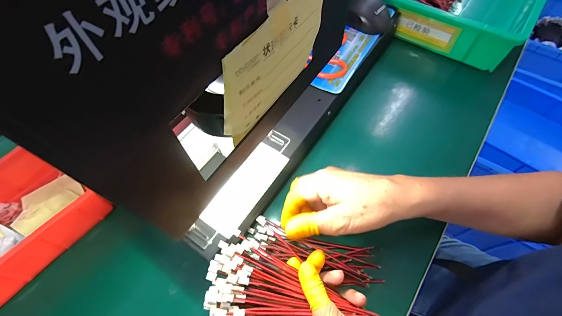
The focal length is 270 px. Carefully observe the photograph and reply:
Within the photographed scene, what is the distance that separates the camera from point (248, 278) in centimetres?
24.3

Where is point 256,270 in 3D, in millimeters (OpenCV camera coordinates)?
(-22, 104, 252)

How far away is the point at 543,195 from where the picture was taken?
27.5 cm

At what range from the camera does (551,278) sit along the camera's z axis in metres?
0.215

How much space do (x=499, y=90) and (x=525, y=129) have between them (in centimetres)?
55.6

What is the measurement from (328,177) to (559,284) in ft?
0.626

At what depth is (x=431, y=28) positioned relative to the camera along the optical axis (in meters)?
0.450

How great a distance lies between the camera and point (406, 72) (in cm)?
49.5

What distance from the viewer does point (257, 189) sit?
0.317 m

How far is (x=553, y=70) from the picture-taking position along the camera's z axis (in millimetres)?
890

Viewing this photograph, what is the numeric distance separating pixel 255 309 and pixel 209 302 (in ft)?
0.134

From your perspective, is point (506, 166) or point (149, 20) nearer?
point (149, 20)

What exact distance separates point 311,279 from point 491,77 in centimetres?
44.2

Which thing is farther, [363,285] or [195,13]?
[363,285]

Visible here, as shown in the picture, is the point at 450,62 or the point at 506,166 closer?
the point at 450,62

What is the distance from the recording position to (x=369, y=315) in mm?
250

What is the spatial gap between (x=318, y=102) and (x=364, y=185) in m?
0.151

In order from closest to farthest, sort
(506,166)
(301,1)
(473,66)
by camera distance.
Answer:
(301,1)
(473,66)
(506,166)

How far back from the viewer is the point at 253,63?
11.3 cm

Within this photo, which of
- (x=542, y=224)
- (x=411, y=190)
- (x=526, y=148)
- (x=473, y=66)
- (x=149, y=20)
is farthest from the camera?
(x=526, y=148)

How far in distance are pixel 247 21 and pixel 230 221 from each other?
0.769ft

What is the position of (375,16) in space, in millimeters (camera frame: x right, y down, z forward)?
(141, -212, 408)

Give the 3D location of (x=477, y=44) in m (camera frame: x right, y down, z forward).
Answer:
(0.301, -0.173, 0.419)
